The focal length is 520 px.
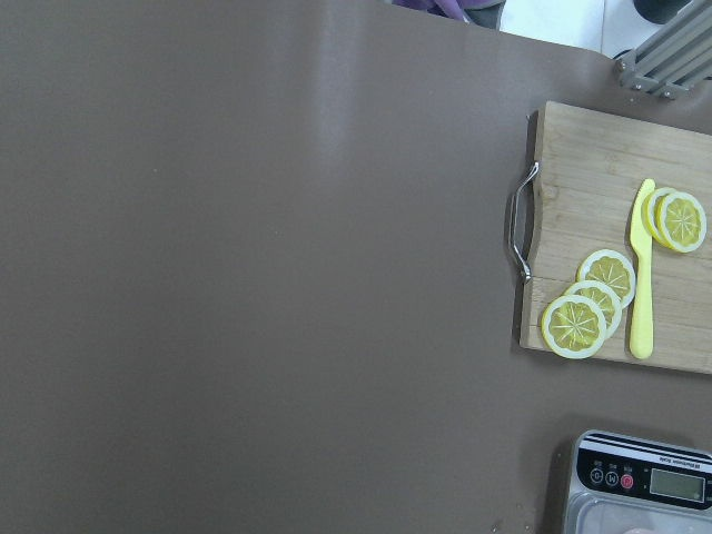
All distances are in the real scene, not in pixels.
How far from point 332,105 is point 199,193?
146 mm

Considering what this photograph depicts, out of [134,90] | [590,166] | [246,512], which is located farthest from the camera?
[590,166]

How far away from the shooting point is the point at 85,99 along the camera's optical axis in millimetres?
449

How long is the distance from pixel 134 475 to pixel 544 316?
36.9 cm

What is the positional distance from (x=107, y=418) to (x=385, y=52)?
0.408m

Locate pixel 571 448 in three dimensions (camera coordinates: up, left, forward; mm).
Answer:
(-156, -187, 451)

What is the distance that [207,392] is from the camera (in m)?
0.430

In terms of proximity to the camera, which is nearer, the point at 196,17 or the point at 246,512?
the point at 246,512

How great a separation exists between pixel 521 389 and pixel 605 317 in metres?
0.100

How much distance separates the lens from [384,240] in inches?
18.55

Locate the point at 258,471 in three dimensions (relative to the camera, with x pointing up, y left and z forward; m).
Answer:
(-0.166, 0.081, 0.428)

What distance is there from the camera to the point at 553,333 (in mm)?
458

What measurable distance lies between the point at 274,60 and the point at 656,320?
1.412ft

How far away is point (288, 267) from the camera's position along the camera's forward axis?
0.455 meters

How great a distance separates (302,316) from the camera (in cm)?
45.1

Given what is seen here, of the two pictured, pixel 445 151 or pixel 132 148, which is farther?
pixel 445 151

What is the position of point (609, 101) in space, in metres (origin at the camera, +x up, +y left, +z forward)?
(0.170, -0.255, 0.521)

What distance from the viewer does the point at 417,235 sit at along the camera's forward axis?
0.477 metres

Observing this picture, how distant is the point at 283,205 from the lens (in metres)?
0.462

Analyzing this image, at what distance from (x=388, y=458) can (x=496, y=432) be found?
10.0 cm

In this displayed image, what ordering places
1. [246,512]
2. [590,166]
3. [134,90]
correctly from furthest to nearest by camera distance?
[590,166]
[134,90]
[246,512]

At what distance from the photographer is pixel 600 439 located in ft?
1.484
